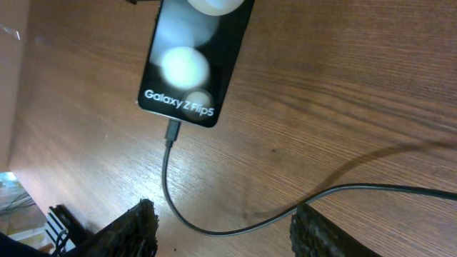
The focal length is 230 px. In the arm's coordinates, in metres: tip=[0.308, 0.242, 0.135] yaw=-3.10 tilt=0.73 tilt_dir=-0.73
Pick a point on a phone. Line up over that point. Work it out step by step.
Phone: pixel (201, 25)
Spot straight below the gripper: (310, 172)
Gap right in the picture ≈ -0.064 m
Gap up in the picture ≈ 0.123 m
Picture right, in the arm's axes = (cos(yaw), sin(yaw)) = (cos(-3.10), sin(-3.10)) = (-0.999, -0.042)
Picture up, in the arm's axes = (-sin(yaw), cos(yaw)) = (0.042, -0.999)
Move = gap right · picture right + gap up · picture up = -0.064 · (-0.999, -0.042) + 0.123 · (0.042, -0.999) = (0.069, -0.120) m
Target = tip + move = (0.308, 0.242) + (0.069, -0.120) = (0.377, 0.122) m
Distance to move = √(0.069² + (-0.120)²) = 0.138 m
Already lined up (within 0.02 m)? 0.138 ≥ 0.02, so no
